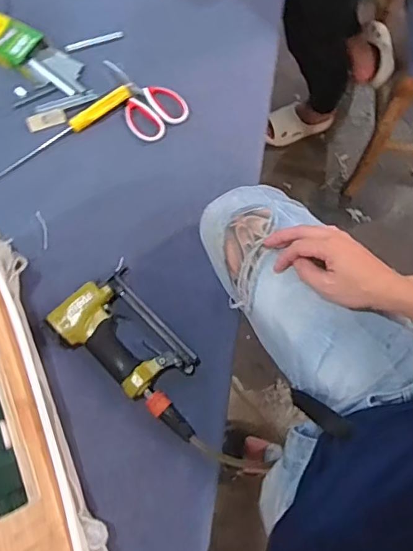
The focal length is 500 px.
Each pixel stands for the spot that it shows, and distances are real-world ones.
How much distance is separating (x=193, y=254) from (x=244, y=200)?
0.475 ft

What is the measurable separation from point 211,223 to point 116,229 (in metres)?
0.18

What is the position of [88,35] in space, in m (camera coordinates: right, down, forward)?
(-0.217, -0.440, 0.886)

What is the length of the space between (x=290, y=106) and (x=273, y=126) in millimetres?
90

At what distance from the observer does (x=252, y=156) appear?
2.702ft

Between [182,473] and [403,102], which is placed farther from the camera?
[403,102]

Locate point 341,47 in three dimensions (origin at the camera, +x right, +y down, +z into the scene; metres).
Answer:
(0.345, -0.579, 1.201)

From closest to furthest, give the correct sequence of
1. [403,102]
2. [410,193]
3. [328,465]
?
1. [328,465]
2. [403,102]
3. [410,193]

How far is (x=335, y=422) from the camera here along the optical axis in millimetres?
541

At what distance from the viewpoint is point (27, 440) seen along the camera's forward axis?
0.63 meters

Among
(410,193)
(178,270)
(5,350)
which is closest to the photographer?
(5,350)

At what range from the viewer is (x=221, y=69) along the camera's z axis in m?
0.83

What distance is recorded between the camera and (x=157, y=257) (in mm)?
772

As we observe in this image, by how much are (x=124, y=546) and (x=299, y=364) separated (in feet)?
1.07

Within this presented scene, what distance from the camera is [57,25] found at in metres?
0.89

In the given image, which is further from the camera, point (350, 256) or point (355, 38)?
point (355, 38)

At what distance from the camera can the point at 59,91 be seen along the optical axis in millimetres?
865

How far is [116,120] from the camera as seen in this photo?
2.722ft

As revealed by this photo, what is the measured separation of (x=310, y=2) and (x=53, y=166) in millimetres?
717

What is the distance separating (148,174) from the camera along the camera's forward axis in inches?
31.71

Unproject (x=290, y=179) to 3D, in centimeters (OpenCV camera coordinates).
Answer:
(27.3, -31.2, 158.1)

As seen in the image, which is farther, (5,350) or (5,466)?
(5,350)

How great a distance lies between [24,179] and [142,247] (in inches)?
9.11
